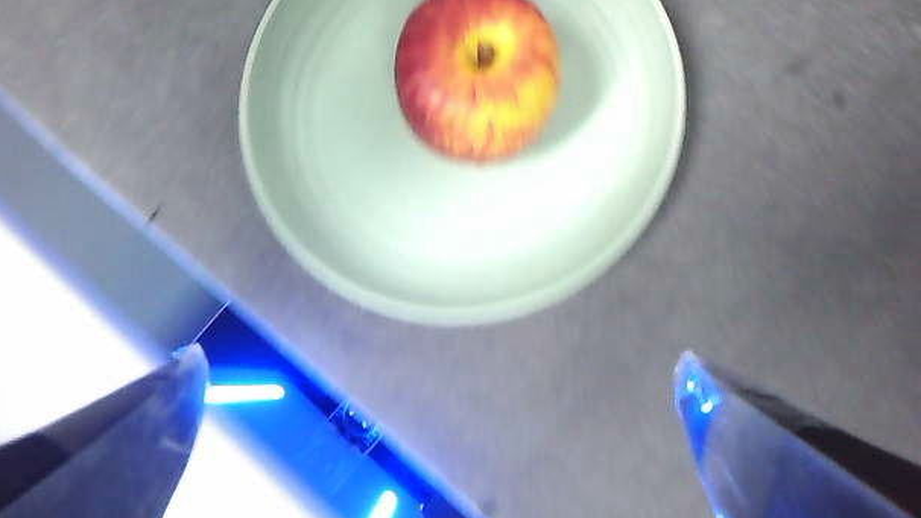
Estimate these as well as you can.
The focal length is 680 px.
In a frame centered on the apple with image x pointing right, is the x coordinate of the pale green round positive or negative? negative
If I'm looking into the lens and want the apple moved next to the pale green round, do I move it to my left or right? right
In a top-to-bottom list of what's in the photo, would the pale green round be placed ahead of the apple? no
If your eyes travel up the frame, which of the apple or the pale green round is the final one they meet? the apple
